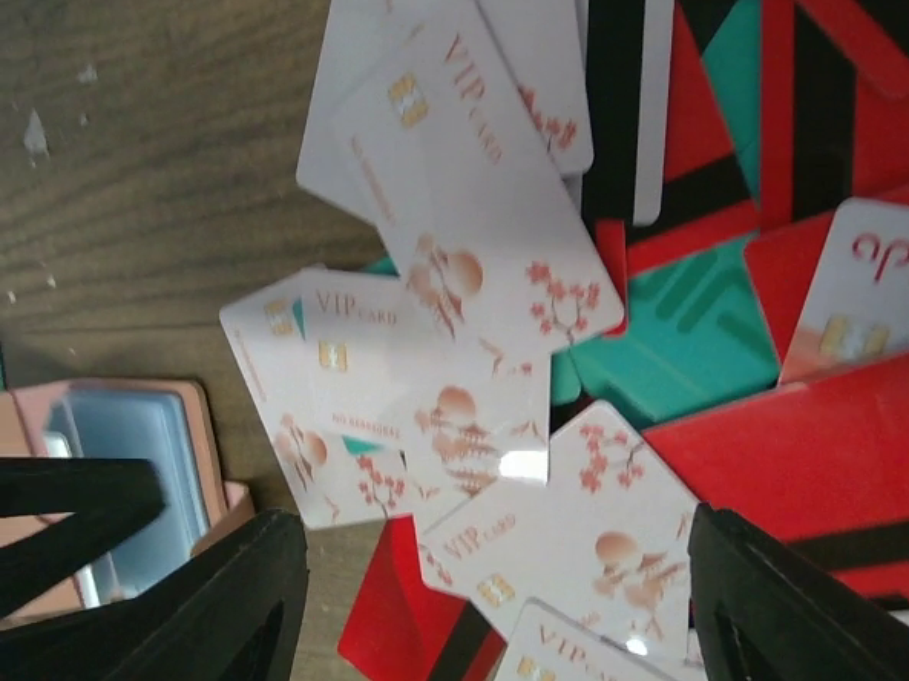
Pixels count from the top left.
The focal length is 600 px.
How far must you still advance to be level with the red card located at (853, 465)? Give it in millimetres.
roughly 34mm
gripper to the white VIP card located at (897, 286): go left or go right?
right
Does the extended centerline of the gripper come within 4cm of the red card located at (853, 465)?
no
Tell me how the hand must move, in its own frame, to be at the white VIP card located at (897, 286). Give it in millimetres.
right: 79mm / up: 29mm / forward: 39mm
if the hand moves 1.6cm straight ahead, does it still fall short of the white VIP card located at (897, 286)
yes
